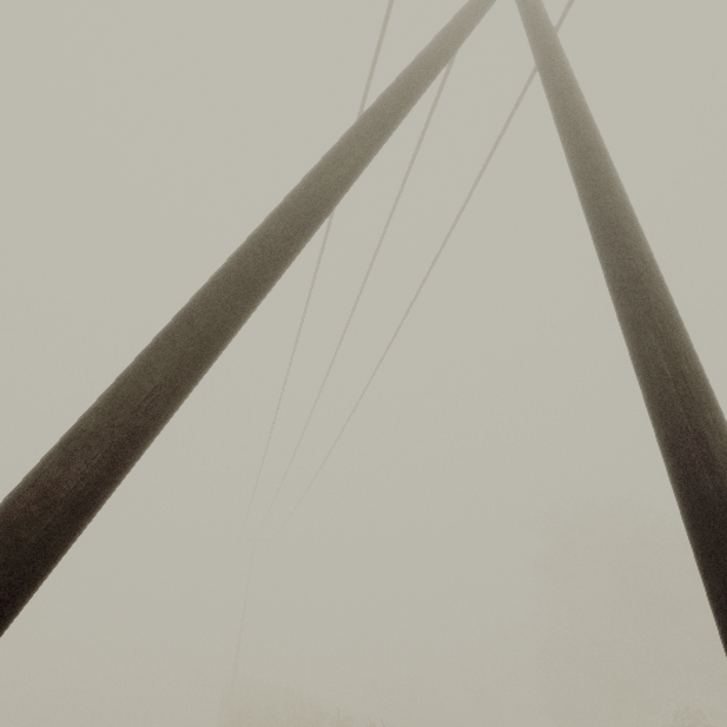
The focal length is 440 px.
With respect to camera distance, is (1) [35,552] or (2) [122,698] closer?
(1) [35,552]

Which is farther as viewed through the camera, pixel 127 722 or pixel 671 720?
pixel 671 720

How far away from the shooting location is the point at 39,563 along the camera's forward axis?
1.31 m

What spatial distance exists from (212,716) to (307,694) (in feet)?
97.3

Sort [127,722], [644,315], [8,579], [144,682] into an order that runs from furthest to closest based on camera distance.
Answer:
[144,682]
[127,722]
[644,315]
[8,579]

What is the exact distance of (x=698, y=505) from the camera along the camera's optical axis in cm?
171

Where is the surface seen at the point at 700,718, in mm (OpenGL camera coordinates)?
(13527, -14266, -18001)

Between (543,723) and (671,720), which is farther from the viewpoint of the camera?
(543,723)

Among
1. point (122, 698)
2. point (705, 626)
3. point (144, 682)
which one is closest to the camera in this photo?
point (705, 626)

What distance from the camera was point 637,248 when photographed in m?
2.43

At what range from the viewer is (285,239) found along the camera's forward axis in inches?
85.7

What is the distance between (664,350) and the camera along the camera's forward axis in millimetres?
2057

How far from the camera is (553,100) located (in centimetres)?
357
